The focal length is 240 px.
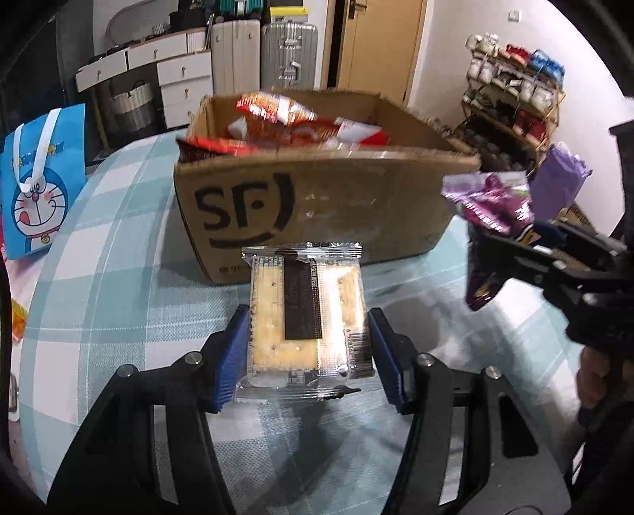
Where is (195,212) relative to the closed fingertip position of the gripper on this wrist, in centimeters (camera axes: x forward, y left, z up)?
(1.0, 7.2, 5.8)

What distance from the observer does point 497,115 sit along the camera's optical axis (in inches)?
46.90

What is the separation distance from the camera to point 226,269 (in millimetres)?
193

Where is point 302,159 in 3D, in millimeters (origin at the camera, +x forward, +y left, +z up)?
(128, 4, 49)

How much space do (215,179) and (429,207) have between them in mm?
161

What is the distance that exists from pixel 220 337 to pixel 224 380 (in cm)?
2.2

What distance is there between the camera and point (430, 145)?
20.2cm

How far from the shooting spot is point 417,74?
2009 millimetres

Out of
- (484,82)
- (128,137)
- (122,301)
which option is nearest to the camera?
(122,301)

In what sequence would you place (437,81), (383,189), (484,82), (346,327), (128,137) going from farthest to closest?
(437,81) → (128,137) → (484,82) → (383,189) → (346,327)

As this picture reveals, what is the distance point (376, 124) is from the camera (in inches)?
11.29

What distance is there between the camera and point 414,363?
77mm

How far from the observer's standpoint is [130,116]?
1333mm

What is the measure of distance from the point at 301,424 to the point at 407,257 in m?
0.19

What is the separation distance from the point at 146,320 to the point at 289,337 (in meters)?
0.16

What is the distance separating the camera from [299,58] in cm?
140.2

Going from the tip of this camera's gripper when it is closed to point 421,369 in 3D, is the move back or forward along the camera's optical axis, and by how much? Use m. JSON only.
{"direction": "back", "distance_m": 0.058}

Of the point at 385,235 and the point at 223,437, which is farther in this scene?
the point at 385,235

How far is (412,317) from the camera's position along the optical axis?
0.20 m

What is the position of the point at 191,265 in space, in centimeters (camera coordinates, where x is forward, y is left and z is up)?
(23.4, 12.4, -1.7)

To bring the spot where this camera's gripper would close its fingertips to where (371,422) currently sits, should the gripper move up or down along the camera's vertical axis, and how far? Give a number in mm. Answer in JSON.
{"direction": "down", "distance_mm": 97}

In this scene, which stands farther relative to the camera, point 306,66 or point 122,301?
point 306,66

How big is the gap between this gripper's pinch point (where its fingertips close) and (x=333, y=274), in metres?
0.03

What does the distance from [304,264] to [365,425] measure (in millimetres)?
133

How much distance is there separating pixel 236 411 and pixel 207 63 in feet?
6.45

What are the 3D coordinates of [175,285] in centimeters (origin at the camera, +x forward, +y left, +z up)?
(21.7, 13.5, -3.6)

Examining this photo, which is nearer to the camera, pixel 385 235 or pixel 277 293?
pixel 277 293
